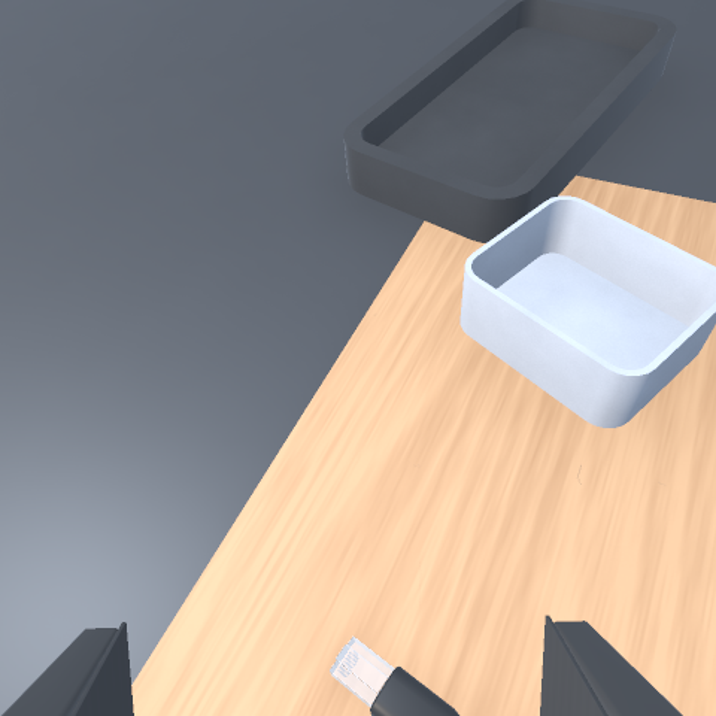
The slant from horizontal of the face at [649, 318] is 0 deg.
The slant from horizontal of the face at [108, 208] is 0 deg.
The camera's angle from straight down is 38 deg.
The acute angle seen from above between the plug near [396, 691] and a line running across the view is 36 deg.
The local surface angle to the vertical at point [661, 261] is 0 deg.
